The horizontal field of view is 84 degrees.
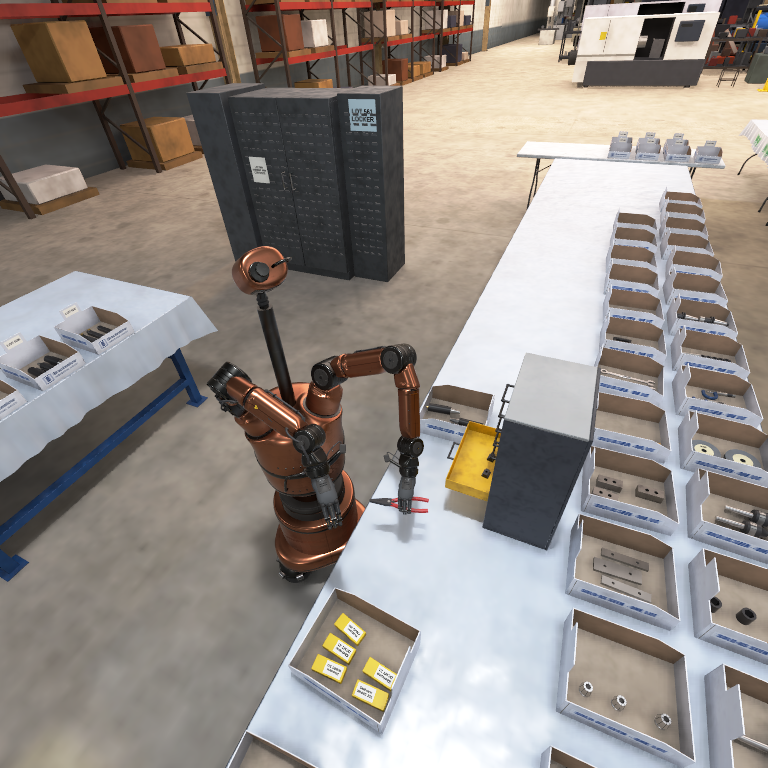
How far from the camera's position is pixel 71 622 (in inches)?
84.04

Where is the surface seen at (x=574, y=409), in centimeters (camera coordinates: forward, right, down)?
(124.0, 55.7, 7.5)

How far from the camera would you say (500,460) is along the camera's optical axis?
4.415 ft

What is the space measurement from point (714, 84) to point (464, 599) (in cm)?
1982.7

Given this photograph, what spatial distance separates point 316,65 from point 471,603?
57.214 feet

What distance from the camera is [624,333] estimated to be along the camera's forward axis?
249.2 centimetres

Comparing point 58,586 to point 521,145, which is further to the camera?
point 521,145

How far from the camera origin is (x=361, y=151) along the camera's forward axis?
3.92 meters

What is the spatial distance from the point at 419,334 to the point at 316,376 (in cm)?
243.9

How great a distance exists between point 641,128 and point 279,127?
31.805ft

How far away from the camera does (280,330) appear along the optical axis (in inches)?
160.10

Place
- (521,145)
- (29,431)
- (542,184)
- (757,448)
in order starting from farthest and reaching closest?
(521,145)
(542,184)
(29,431)
(757,448)

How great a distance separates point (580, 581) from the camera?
134.7cm

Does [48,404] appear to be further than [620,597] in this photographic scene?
Yes

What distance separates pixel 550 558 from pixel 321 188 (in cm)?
387.8

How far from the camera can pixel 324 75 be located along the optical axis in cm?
1480.8

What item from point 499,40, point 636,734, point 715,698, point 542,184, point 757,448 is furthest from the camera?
point 499,40

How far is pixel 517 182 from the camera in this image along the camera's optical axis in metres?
7.18

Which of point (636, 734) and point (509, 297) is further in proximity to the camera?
point (509, 297)

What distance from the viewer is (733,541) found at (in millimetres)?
1473

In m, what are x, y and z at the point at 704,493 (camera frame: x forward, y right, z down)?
(1.520, 1.149, 0.393)

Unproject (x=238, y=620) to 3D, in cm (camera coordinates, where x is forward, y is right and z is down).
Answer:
(210.6, -72.3, 117.5)

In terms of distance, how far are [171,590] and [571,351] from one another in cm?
254.0
